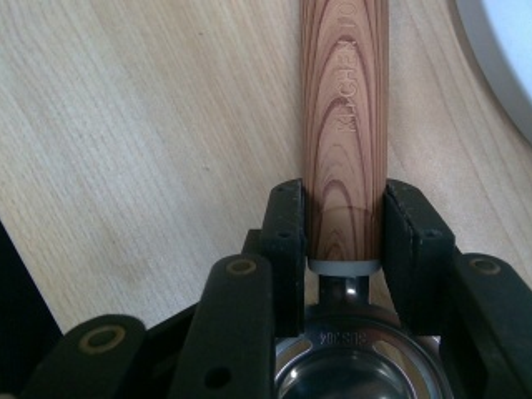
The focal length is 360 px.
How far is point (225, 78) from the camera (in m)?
0.105
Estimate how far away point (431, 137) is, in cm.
10.7
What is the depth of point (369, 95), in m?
0.081
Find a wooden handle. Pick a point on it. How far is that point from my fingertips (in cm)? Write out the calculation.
Where the fingertips would meet: pixel (350, 220), depth ≈ 11.2 cm
Wooden handle: pixel (344, 24), depth ≈ 7.9 cm
Ahead = object depth - fingertip depth = 7.9 - 11.2 = -3.3 cm
Right of the fingertips ≈ -0.4 cm
Down from the fingertips ≈ -4.5 cm
Distance = √(ahead² + right² + down²) = √((-3.3)² + (-0.4)² + (-4.5)²) = 5.6 cm
